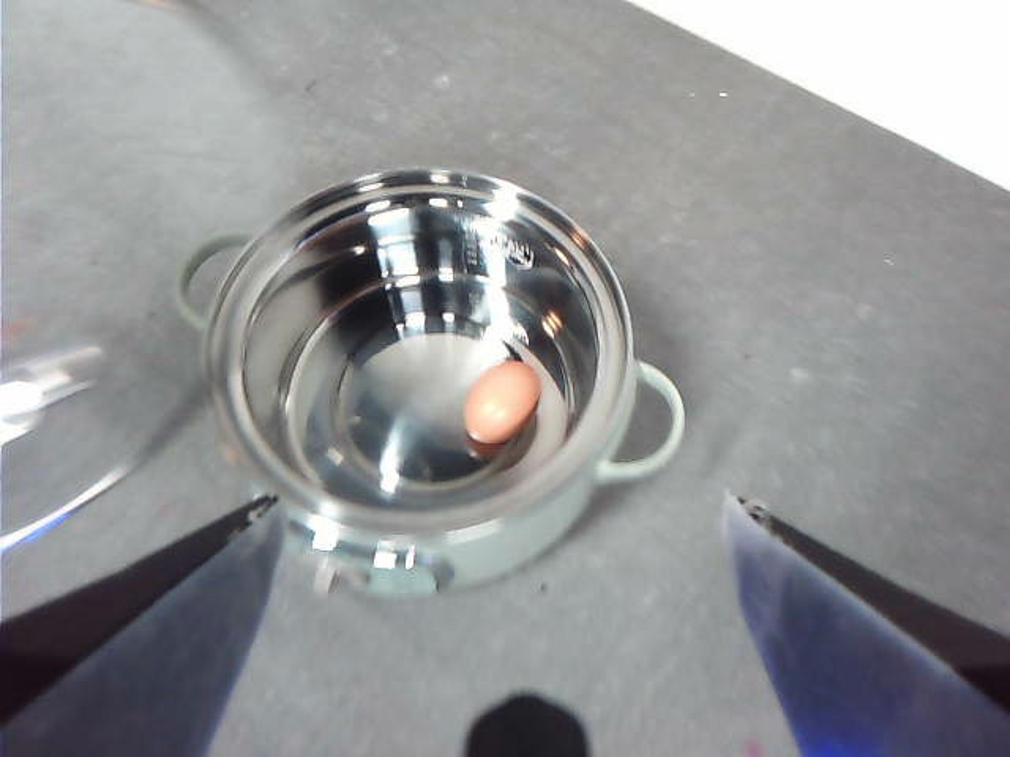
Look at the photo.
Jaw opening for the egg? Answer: Roughly 6.1 cm
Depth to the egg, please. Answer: Roughly 45.7 cm
